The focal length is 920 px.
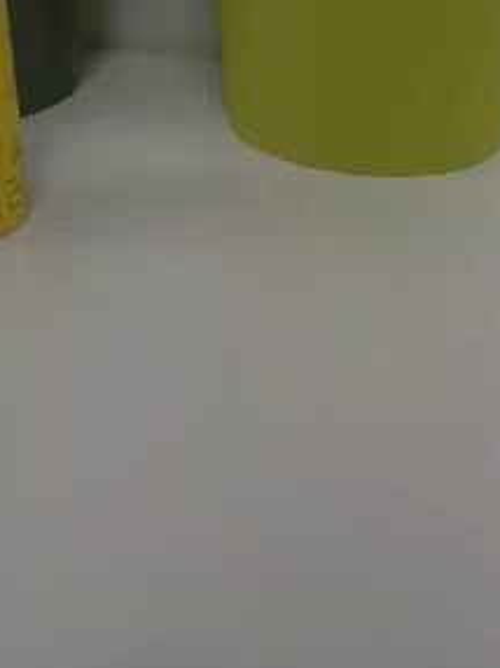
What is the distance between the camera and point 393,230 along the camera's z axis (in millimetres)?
410

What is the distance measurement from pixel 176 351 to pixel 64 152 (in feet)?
0.626

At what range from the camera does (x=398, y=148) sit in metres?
0.450

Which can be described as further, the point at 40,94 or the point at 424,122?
the point at 40,94

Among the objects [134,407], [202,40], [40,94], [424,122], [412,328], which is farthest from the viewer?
[202,40]

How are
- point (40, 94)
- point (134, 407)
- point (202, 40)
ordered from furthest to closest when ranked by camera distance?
point (202, 40) > point (40, 94) > point (134, 407)

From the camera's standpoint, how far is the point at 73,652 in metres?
0.217

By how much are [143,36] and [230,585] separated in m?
0.475

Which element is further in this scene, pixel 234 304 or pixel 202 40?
pixel 202 40

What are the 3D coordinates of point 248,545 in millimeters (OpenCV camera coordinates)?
(0, 56, 246)

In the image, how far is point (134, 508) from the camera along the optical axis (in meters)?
0.258

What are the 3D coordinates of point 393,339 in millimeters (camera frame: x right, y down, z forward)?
(53, 2, 332)

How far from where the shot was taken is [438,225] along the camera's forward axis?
41.6 cm

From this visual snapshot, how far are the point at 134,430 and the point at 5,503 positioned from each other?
4.5 centimetres

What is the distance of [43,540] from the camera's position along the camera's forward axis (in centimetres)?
24.7

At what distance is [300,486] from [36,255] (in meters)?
0.170

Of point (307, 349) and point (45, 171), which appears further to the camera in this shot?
point (45, 171)

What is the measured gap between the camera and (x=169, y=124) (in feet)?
1.677

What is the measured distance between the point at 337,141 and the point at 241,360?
0.174 m

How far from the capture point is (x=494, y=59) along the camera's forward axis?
43.8 cm

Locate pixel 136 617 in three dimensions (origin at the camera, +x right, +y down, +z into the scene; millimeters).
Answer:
(-27, 69, 226)

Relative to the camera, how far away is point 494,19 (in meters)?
0.423
